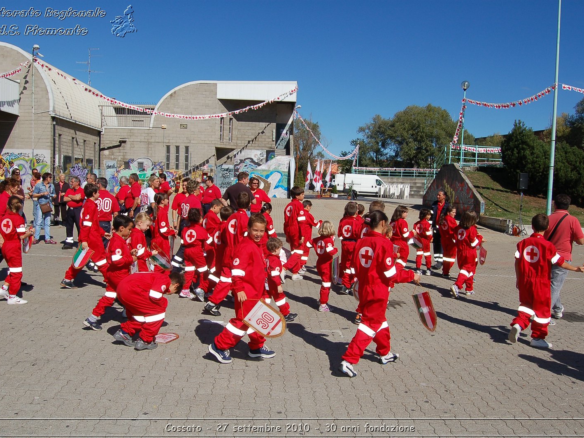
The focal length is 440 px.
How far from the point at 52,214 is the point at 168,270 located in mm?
8991

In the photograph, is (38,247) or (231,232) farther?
(38,247)

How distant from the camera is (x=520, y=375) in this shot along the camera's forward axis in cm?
481

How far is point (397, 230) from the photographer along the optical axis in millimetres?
8538

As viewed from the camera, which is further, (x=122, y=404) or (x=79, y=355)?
(x=79, y=355)

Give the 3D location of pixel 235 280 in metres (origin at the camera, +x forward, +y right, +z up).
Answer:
(4.70, -0.61, -0.66)

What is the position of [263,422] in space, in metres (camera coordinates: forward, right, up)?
(3.63, -0.24, -1.69)

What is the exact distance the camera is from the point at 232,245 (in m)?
6.38

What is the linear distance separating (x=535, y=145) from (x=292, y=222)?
2003cm

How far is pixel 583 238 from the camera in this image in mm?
6527

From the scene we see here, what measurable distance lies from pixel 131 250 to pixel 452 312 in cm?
517

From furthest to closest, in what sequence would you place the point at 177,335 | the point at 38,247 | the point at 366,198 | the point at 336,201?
the point at 366,198
the point at 336,201
the point at 38,247
the point at 177,335

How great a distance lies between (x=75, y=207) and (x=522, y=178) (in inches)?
660

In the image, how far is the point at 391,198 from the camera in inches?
1549

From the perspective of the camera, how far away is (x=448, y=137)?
172 feet

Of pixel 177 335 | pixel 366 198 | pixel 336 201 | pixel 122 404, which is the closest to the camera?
pixel 122 404

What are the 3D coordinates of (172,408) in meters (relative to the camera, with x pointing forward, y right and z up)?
(3.81, -1.04, -1.65)

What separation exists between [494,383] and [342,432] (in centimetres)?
200

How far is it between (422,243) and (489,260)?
4540 millimetres

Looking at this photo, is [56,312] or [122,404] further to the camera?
[56,312]

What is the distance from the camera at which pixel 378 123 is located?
57.2 m

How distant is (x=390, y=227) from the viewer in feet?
17.3

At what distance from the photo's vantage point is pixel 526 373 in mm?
4849
